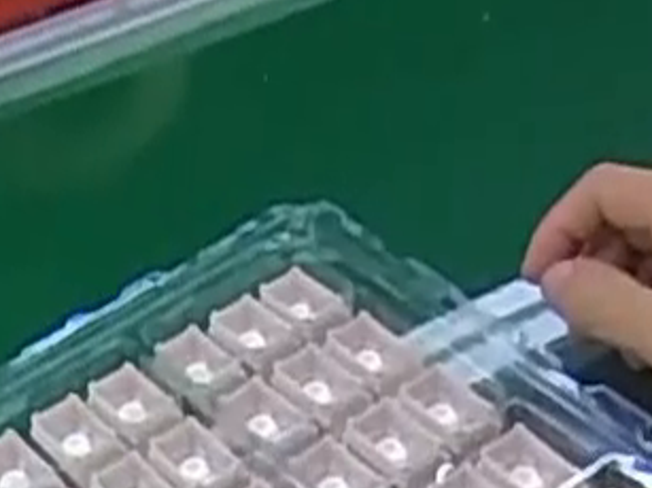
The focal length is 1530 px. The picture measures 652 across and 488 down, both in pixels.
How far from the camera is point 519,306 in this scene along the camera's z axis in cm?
58.9

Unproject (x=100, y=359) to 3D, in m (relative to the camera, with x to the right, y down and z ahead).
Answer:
(-0.086, 0.044, 0.584)

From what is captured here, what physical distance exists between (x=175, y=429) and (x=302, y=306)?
82 mm

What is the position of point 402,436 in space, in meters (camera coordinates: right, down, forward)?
(0.027, 0.067, 0.531)

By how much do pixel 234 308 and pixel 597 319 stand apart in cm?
15.2

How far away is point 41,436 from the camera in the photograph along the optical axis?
552mm

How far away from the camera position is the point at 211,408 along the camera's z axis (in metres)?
0.55

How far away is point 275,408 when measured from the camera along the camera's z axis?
0.55m

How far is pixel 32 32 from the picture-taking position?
33.61 inches

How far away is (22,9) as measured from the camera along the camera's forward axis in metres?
0.86

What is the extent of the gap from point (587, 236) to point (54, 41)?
419mm

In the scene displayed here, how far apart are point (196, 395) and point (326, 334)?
0.175 ft

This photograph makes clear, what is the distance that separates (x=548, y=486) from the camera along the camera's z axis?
19.94 inches

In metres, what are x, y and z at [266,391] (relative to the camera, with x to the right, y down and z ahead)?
(-0.021, 0.053, 0.551)

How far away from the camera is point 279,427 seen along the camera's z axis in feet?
1.78

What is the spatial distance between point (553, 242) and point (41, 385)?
7.87 inches

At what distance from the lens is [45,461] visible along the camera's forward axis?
0.54 meters
